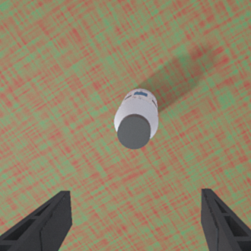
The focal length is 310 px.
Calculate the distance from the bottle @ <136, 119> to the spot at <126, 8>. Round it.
About 17 cm, straight-line.
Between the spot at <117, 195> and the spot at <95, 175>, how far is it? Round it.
Estimated: 4 cm.
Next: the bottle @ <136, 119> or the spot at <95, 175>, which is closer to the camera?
The bottle @ <136, 119> is closest.
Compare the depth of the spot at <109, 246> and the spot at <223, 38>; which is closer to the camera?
That's the spot at <223, 38>.
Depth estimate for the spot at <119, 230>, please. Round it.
Around 45 cm.
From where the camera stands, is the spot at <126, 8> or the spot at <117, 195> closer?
The spot at <126, 8>, I think.
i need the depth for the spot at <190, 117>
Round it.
The depth is 40 cm.
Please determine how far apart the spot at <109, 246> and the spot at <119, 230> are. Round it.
3 cm or so.
